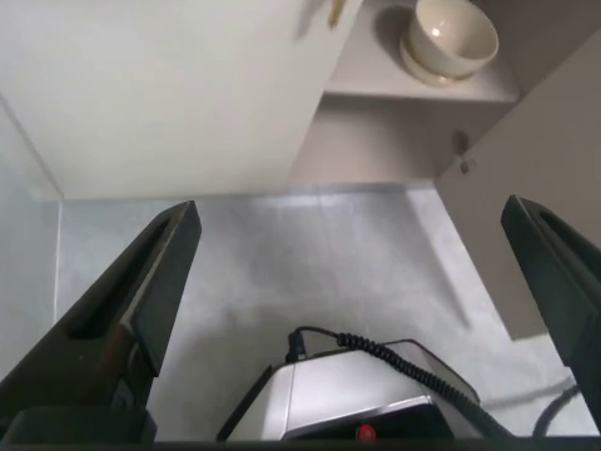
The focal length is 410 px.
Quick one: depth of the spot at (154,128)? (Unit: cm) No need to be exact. 58 cm
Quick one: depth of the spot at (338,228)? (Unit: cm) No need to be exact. 97 cm
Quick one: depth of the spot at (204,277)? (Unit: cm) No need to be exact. 85 cm
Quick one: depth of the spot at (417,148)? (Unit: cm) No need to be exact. 94 cm
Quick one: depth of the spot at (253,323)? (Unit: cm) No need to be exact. 84 cm
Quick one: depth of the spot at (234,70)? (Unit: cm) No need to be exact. 51 cm
